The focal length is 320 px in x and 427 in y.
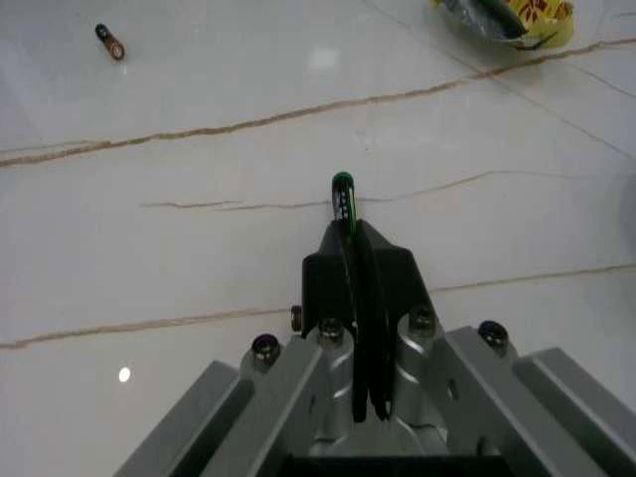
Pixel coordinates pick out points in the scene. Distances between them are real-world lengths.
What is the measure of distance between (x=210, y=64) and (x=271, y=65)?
0.040 metres

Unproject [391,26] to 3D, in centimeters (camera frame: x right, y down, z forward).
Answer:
(5.0, -10.2, 20.4)

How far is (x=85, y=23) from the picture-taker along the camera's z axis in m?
0.248

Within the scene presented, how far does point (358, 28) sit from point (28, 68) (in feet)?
0.732

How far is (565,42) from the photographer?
0.180 m

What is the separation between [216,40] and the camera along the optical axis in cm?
21.5

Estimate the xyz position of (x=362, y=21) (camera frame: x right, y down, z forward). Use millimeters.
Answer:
(33, -107, 210)

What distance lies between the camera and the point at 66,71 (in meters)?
0.212

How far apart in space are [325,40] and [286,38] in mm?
26

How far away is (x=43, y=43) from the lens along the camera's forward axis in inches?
9.31

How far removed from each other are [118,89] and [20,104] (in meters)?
0.062

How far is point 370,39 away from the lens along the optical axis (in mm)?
198

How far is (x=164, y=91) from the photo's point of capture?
0.630 ft

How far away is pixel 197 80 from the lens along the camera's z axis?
19.4 cm
